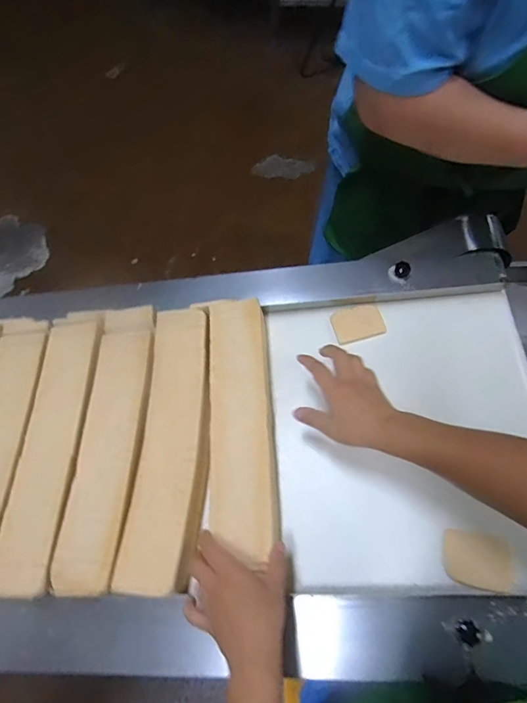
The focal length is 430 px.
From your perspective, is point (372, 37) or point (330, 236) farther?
point (330, 236)

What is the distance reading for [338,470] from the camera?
583 mm

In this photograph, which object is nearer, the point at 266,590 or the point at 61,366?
the point at 266,590

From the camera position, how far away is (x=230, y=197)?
6.950 ft

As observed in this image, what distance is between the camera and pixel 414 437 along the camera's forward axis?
0.443m

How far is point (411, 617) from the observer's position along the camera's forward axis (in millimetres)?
491

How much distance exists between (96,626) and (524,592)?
1.629 feet

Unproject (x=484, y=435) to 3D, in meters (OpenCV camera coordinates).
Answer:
(0.209, 0.079, 0.406)

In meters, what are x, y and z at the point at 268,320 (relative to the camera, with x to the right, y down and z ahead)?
(0.008, -0.048, 0.681)

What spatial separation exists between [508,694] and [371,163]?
70.9cm

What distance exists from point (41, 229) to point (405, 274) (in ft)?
6.684

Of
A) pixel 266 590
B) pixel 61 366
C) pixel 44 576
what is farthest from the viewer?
pixel 61 366

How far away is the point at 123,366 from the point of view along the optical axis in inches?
24.56

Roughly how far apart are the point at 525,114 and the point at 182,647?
75.6cm

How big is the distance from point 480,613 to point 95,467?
0.486 metres

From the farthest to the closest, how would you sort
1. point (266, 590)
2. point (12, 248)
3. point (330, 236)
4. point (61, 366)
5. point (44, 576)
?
1. point (12, 248)
2. point (330, 236)
3. point (61, 366)
4. point (44, 576)
5. point (266, 590)

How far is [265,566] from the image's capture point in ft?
1.555

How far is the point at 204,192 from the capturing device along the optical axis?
91.37 inches

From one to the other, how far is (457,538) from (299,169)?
2063 mm

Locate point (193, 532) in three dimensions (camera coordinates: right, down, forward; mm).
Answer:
(-83, 216, 512)

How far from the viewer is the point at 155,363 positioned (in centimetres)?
61.7

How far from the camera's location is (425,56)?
460 millimetres

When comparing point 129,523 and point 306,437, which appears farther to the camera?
point 306,437
